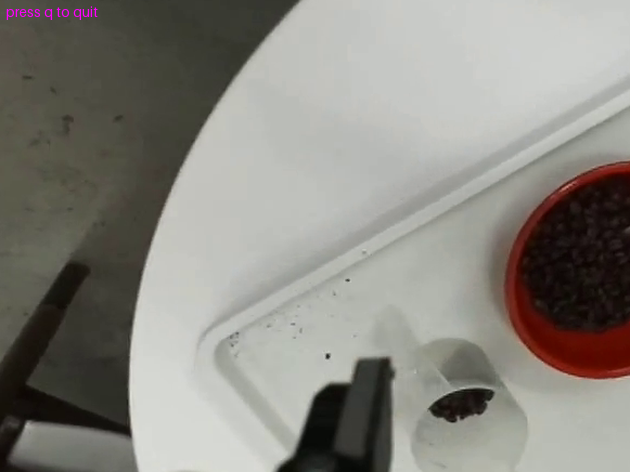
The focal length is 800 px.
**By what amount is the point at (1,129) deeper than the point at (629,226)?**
79.9 centimetres.

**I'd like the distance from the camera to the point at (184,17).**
127.8 centimetres.

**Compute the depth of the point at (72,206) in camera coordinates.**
138.2 centimetres.

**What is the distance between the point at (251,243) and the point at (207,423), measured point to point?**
15.2 centimetres.

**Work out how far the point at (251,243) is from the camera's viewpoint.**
57.2 centimetres.

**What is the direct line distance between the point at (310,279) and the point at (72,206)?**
91.2 centimetres.

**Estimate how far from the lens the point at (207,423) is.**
62.2 centimetres.

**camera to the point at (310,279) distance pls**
55.6 centimetres.

